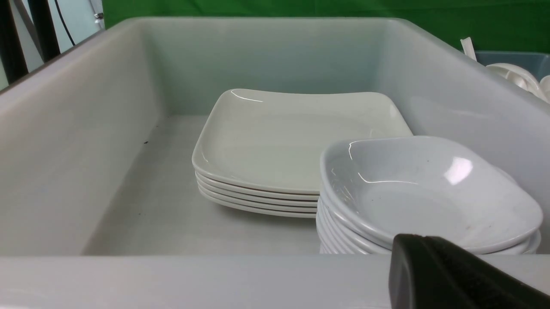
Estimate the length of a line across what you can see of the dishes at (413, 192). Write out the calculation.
Real size: about 13.0 cm
Edges: (322, 188), (533, 198)
Apparent size = sqrt((533 - 322)^2 + (198 - 188)^2) = 211 px
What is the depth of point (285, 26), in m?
0.547
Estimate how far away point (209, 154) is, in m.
0.416
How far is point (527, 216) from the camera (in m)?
0.229
